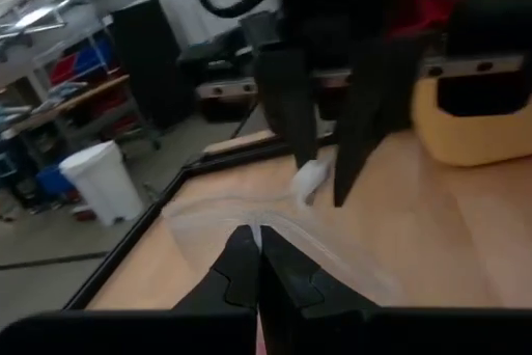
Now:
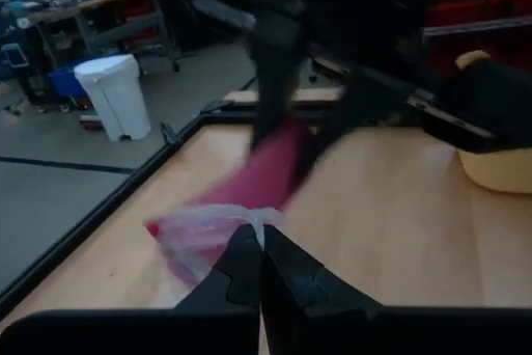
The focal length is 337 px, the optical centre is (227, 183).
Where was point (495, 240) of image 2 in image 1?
[481, 207]
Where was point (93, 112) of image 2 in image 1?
[84, 202]
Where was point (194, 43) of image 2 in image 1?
[170, 120]
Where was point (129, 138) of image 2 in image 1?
[122, 220]
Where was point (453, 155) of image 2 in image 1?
[422, 146]
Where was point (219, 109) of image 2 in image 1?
[198, 162]
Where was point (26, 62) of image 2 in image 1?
[13, 170]
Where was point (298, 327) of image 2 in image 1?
on the gripper
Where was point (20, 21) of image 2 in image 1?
[4, 133]
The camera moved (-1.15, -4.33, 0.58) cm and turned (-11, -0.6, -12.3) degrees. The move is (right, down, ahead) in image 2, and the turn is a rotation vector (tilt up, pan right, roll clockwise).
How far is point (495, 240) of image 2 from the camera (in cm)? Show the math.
Same point in image 1: (481, 207)
Lens distortion: small
Corrected for the turn = (481, 207) rotated by (11, 0.6, 12.3) degrees = (480, 197)
Shift in y = 197 − 240 = -43 px
Pixels from centre = 197 − 183 = 14 px
Depth = (focal length × move down − pixels from centre × move ahead) ÷ shift = (337 × (-4.33) − 14 × 0.58) ÷ (-43) = (-1459.21 − 8.12) ÷ (-43) = -1467.33 ÷ (-43) = 34.1 cm
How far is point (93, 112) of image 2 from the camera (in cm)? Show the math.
Same point in image 1: (84, 202)
Lens distortion: small
Corrected for the turn = (84, 202) rotated by (11, 0.6, 12.3) degrees = (92, 106)
Shift in y = 106 − 112 = -6 px, too small to triangulate
Depth ≈ 314.0 cm
